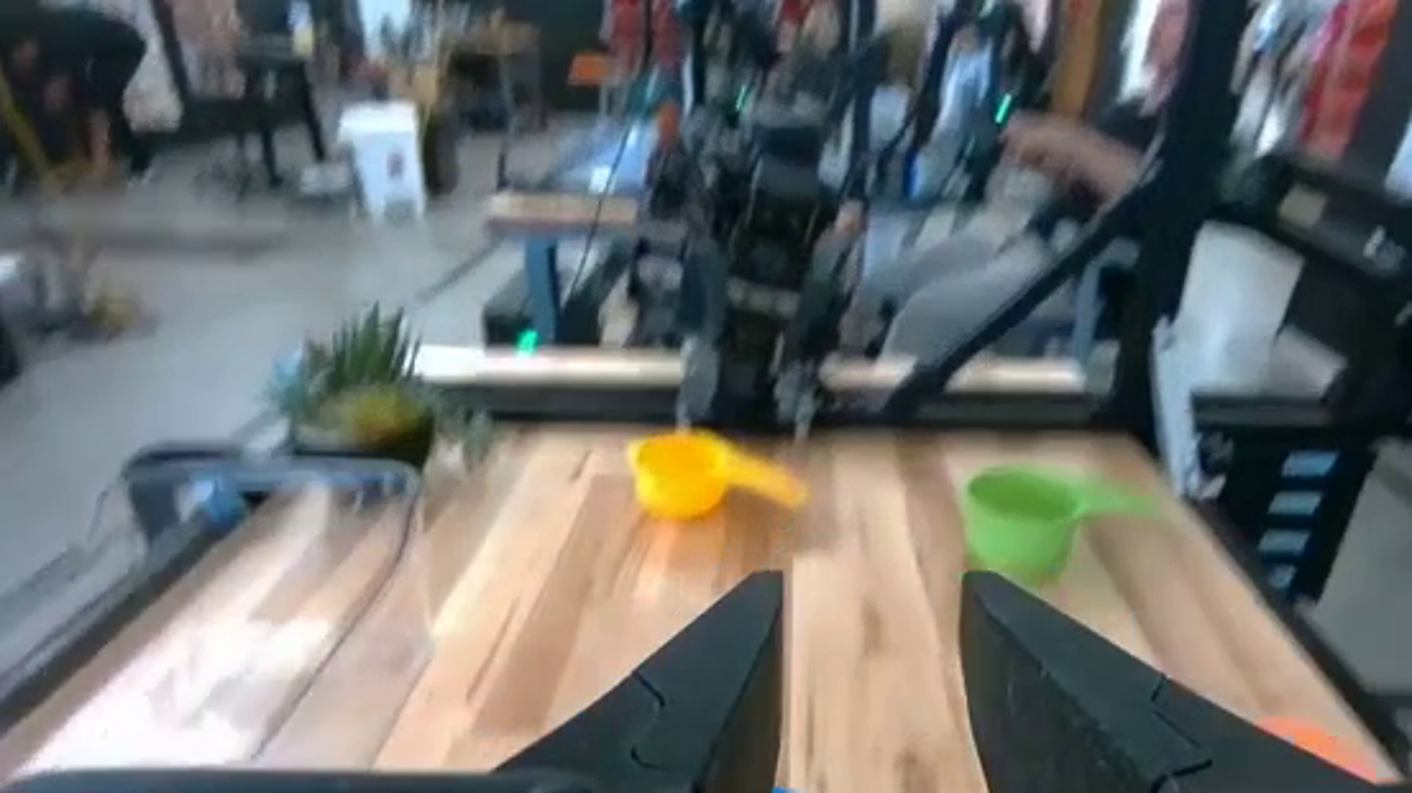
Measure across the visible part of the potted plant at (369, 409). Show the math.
True span ~ 12.3 cm
Edges: (316, 342), (414, 466)
Apparent span = sqrt((414 - 316)**2 + (466 - 342)**2) = 158 px
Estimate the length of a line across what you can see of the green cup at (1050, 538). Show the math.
True span ~ 7.6 cm
Edges: (1044, 578), (1060, 477)
Apparent span = sqrt((1060 - 1044)**2 + (578 - 477)**2) = 102 px
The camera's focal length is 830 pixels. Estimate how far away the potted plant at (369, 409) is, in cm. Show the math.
Distance = focal length * true span / apparent span = 830 * 12.3 / 158 = 64.6 cm
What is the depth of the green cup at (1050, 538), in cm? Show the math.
Distance = focal length * true span / apparent span = 830 * 7.6 / 102 = 61.8 cm
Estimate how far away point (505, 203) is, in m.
1.759
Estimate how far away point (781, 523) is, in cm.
63.1
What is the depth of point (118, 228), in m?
4.740
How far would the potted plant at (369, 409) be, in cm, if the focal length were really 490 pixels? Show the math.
Distance = focal length * true span / apparent span = 490 * 12.3 / 158 = 38.1 cm
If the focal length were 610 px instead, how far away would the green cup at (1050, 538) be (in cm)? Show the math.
Distance = focal length * true span / apparent span = 610 * 7.6 / 102 = 45.5 cm
